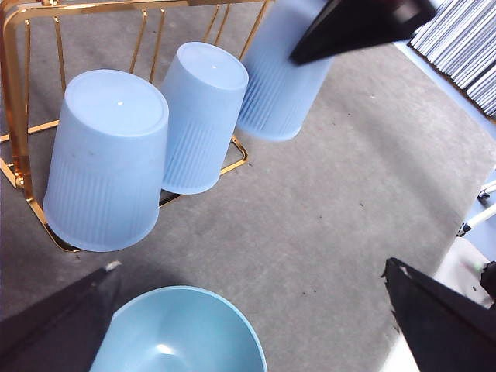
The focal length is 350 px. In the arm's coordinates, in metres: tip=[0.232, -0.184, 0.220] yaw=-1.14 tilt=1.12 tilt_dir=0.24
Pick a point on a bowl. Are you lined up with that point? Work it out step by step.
Bowl: at (182, 333)
Where the gripper would land, going straight down: below the picture
Error right in the picture ≈ 0.008 m
Error up in the picture ≈ 0.037 m
Picture right, in the arm's axes = (cos(yaw), sin(yaw)) = (cos(-1.14), sin(-1.14)) = (0.418, -0.909)
Picture up, in the arm's axes = (-sin(yaw), cos(yaw)) = (0.909, 0.418)
Move = error right × picture right + error up × picture up = 0.008 × (0.418, -0.909) + 0.037 × (0.909, 0.418) = (0.037, 0.008) m
Target = tip + move = (0.232, -0.184) + (0.037, 0.008) = (0.269, -0.176) m
Distance to move = √(0.037² + 0.008²) = 0.038 m
Lined up (within 0.02 m)? 0.038 ≥ 0.02, so no
